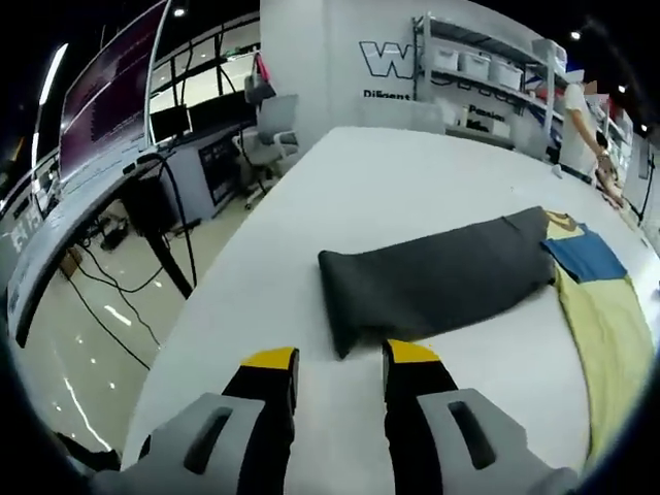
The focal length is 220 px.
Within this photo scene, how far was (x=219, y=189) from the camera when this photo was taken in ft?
5.66

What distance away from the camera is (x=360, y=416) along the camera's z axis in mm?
102

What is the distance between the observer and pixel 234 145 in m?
1.76

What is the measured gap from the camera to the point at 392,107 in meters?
0.86

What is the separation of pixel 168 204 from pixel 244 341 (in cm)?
216.8

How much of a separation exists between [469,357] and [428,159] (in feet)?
1.56

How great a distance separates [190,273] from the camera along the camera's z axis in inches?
49.40

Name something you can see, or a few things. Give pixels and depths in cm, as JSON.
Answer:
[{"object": "white table", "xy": [392, 175], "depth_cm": 37.6}, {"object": "office chair", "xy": [273, 129], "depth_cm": 171.6}, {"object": "dark grey sleeve", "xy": [433, 278], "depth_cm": 18.4}]

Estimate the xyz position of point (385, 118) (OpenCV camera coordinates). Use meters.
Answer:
(0.236, -0.609, 0.885)

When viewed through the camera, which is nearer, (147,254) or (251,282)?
(251,282)

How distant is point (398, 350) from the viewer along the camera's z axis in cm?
9.1

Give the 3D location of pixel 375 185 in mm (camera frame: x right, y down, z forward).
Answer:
(67, -101, 344)

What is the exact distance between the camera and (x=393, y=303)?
0.548 ft

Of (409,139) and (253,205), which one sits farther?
(253,205)

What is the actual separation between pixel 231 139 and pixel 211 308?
206.0 cm

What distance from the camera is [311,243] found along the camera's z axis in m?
0.23

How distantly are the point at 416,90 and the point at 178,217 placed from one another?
284.0 cm

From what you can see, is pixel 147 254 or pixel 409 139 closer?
pixel 409 139
